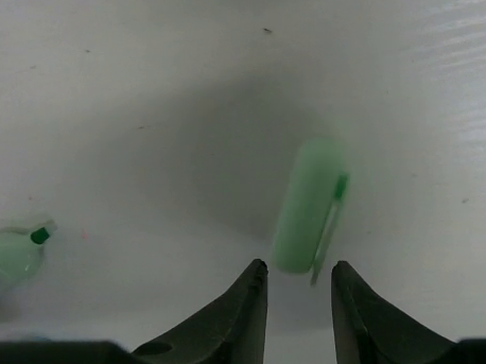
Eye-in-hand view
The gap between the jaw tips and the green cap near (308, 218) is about 19 mm.
